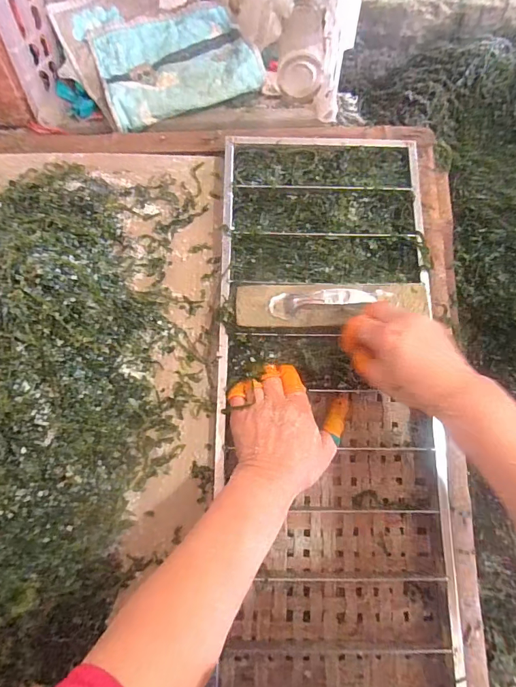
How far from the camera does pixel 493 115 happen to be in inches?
24.31

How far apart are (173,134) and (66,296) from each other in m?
0.284

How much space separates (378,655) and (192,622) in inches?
9.04

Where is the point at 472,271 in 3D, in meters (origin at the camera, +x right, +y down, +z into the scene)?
(0.286, -0.096, 0.519)

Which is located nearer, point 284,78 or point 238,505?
point 238,505

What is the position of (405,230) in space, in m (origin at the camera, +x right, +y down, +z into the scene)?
(0.180, -0.137, 0.474)

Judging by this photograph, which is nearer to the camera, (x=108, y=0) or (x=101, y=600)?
(x=101, y=600)

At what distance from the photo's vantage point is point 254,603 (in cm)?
40.1

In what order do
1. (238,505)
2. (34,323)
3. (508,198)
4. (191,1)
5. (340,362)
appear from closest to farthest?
1. (238,505)
2. (34,323)
3. (340,362)
4. (508,198)
5. (191,1)

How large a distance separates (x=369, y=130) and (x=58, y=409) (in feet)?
1.647

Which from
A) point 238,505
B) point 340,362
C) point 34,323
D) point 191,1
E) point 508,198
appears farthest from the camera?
point 191,1

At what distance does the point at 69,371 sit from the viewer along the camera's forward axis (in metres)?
0.394

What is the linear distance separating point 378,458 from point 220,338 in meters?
0.222

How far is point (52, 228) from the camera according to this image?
449mm

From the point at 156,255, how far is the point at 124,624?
1.210 feet

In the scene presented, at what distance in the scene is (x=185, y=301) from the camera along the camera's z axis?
463 mm

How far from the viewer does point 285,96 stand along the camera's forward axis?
1.893ft

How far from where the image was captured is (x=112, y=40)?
0.589m

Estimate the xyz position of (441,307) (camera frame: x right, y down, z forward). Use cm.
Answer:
(21.9, -4.3, 46.5)

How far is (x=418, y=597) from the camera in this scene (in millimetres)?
406

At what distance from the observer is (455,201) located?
0.547 metres

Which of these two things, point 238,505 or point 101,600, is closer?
point 238,505

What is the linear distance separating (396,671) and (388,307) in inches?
14.37
